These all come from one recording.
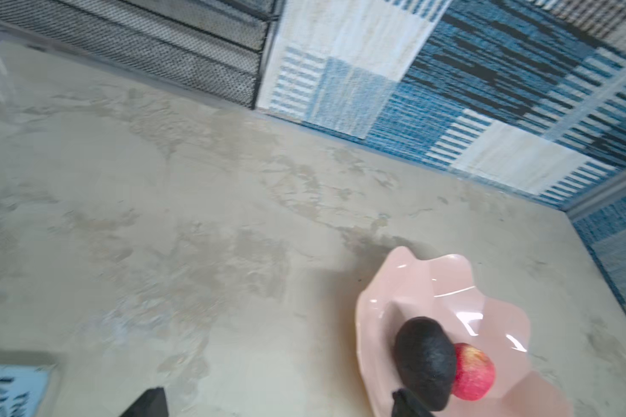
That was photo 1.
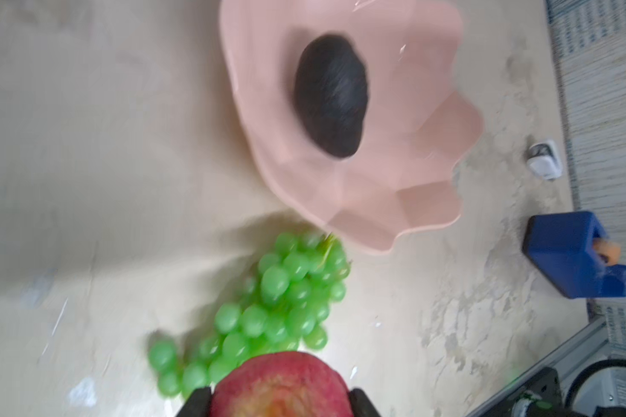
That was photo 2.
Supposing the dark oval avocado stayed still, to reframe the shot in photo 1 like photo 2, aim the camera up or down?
Down.
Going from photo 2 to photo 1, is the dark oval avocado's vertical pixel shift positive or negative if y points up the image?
Negative.
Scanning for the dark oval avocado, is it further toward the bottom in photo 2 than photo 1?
No.
